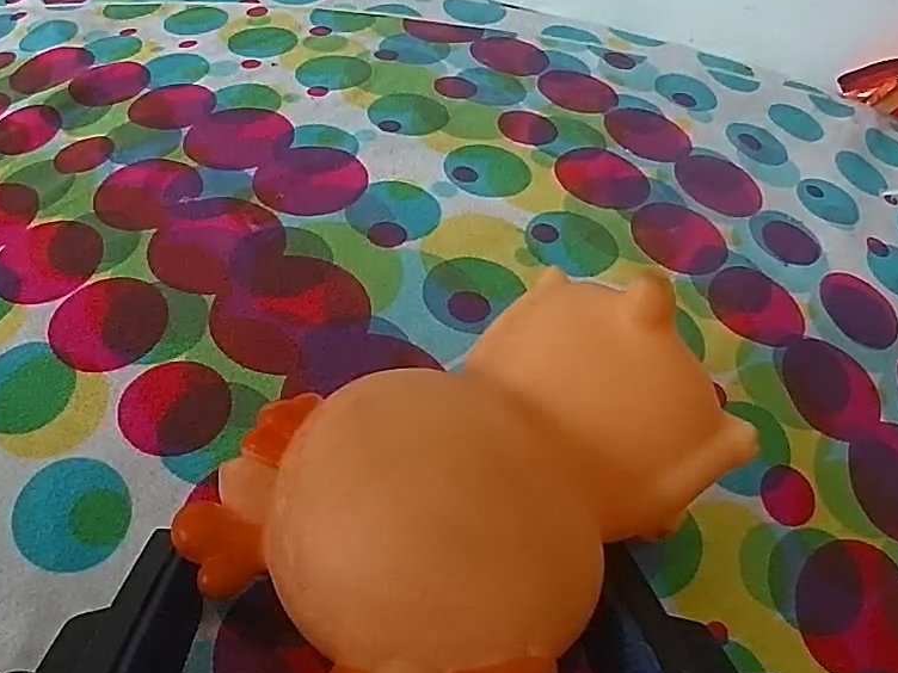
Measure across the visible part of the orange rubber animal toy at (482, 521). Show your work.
Physical size: about 4.4 cm
Endpoints: (398, 370), (558, 658)
Size in the image = sqrt((558 - 398)^2 + (658 - 370)^2) = 329 px
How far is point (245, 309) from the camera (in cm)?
16.4
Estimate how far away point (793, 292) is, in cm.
17.9
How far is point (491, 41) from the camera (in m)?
0.251
